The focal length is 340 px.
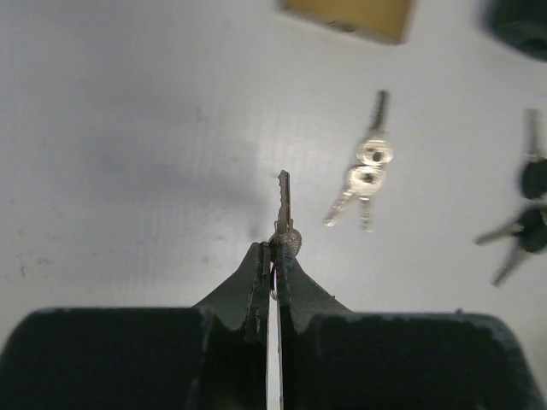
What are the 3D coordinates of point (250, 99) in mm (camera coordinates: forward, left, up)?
(179, 12, 58)

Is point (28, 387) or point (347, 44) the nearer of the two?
point (28, 387)

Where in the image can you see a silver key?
(284,205)

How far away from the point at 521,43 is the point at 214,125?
0.186 meters

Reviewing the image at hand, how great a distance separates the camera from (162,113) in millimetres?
172

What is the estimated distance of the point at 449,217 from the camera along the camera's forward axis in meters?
0.230

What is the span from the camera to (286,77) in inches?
7.08

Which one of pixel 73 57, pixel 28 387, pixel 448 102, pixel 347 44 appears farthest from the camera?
pixel 448 102

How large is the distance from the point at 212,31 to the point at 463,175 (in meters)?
0.180

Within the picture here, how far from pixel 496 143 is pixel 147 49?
221mm

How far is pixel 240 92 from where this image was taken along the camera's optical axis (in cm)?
17.7

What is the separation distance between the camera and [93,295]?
0.630ft

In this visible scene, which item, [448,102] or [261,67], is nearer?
[261,67]

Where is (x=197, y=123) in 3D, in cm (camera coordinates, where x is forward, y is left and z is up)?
(17.7, 4.1, 4.5)

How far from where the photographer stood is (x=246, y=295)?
0.085 m

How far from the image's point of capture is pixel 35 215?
0.567ft

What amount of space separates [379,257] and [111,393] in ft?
0.712

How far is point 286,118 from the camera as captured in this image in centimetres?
18.6
